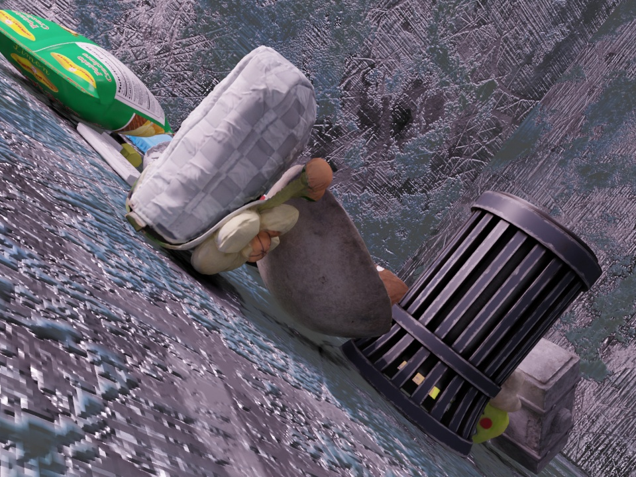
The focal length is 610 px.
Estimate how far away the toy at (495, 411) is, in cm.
70.1
